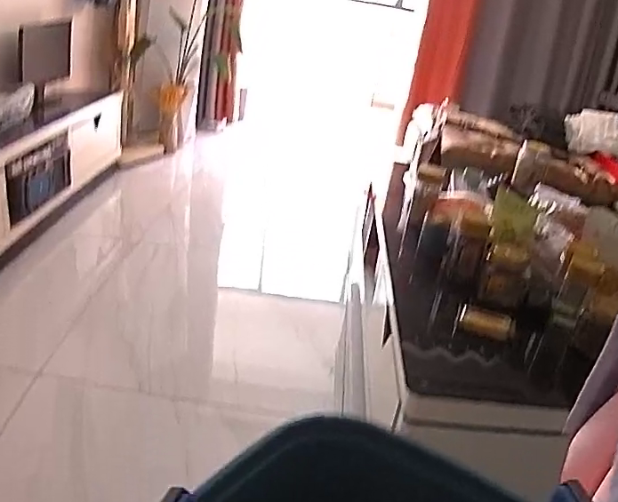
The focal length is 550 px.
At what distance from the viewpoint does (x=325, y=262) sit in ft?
6.79

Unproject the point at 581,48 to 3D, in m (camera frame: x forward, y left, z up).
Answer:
(3.183, -1.757, 1.446)

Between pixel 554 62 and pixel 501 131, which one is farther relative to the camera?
pixel 554 62

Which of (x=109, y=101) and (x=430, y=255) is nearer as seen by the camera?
(x=430, y=255)

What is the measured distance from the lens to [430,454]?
0.918 feet

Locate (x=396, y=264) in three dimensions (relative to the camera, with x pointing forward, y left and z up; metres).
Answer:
(1.179, -0.189, -0.028)

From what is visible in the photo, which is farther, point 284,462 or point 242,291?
point 242,291

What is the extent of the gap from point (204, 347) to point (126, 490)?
551 mm

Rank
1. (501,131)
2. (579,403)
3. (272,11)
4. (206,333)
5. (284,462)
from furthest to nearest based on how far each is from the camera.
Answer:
1. (272,11)
2. (501,131)
3. (206,333)
4. (579,403)
5. (284,462)

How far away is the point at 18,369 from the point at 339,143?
276.7 cm

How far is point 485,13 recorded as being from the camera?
3212 mm

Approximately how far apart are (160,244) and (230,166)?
107.1 cm

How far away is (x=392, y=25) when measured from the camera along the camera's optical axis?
11.650 ft

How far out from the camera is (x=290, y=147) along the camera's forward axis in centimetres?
348.2

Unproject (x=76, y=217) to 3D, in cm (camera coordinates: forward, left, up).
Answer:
(221.3, 100.5, 17.6)

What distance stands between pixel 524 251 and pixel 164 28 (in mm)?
2668

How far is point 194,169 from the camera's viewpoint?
115.24 inches

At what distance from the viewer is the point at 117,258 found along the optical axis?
1904 millimetres

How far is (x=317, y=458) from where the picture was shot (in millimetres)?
304

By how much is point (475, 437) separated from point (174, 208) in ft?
6.22

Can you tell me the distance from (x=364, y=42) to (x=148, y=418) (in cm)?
314.2

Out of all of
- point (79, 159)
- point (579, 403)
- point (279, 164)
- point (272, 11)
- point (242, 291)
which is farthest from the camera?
point (272, 11)

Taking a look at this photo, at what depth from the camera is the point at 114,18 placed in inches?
108.61
